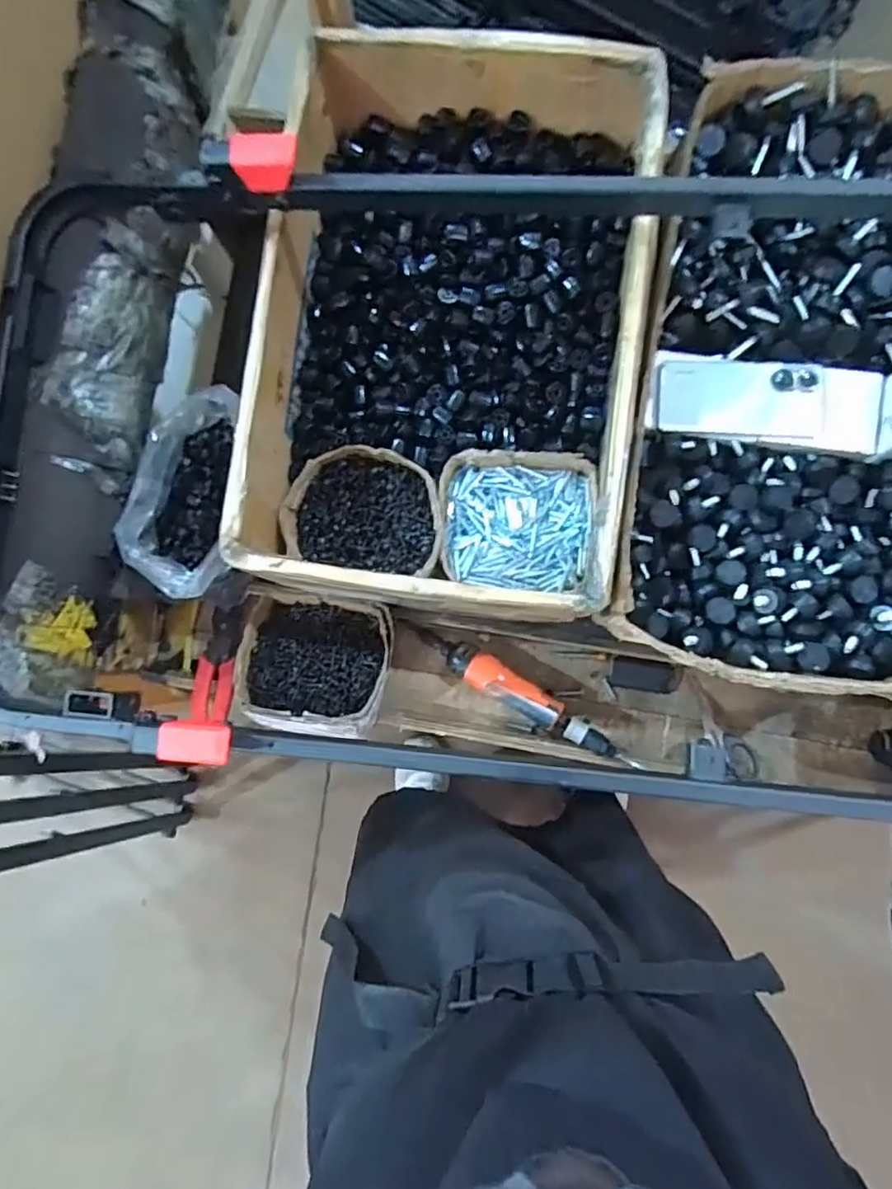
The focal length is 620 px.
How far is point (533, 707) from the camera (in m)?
0.685
